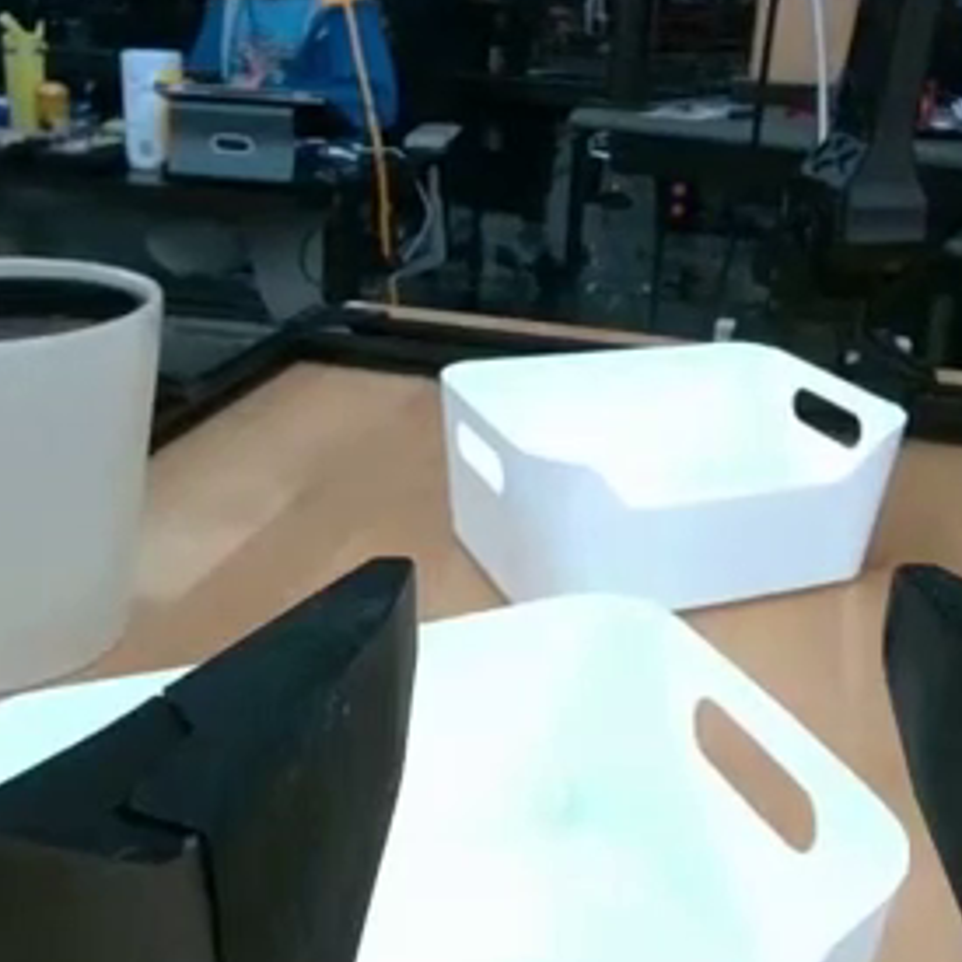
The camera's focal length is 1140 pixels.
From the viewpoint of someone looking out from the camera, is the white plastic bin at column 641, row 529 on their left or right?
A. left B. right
B.
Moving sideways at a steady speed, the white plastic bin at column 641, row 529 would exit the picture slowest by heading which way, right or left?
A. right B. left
B.
